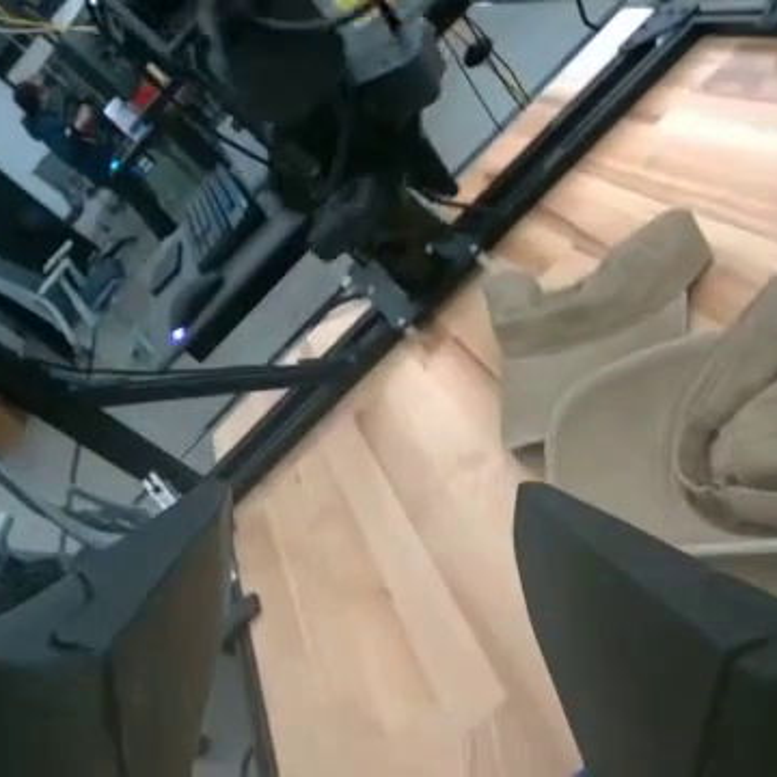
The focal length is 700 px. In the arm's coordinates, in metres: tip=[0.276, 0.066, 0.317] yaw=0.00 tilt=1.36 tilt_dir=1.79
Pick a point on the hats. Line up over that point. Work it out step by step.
Hats: pixel (752, 432)
Where the gripper would land: right of the picture
Error right in the picture ≈ 0.046 m, ignoring height (the point only appears left of the landing spot because of the viewpoint)
Error up in the picture ≈ 0.224 m
Picture right, in the arm's axes = (cos(yaw), sin(yaw)) = (cos(0.00), sin(0.00)) = (1.000, 0.000)
Picture up, in the arm's axes = (-sin(yaw), cos(yaw)) = (0.000, 1.000)
Move = error right · picture right + error up · picture up = 0.046 · (1.000, 0.000) + 0.224 · (0.000, 1.000) = (0.046, 0.224) m
Target = tip + move = (0.276, 0.066) + (0.046, 0.224) = (0.322, 0.290) m
Length of the move = √(0.046² + 0.224²) = 0.229 m
Already lined up (within 0.02 m)? 0.229 ≥ 0.02, so no
